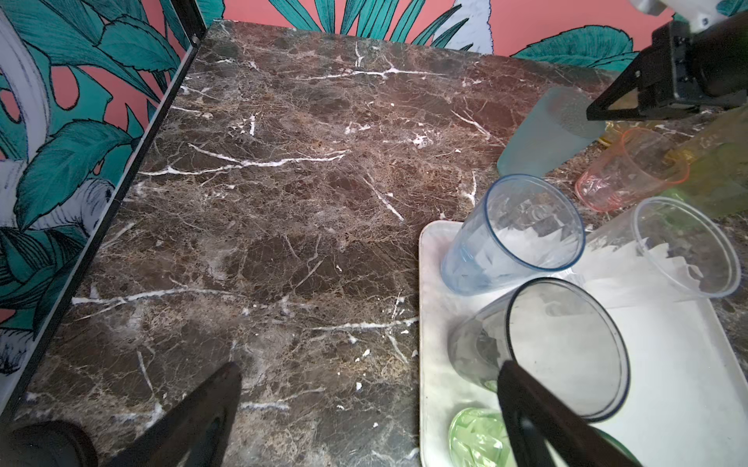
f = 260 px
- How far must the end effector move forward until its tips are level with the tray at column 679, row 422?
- Around 0.101 meters to go.
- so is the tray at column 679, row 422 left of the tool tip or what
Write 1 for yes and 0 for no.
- 0
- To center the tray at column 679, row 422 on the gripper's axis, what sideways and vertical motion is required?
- The gripper should go 0.343 meters right and 0.221 meters down.
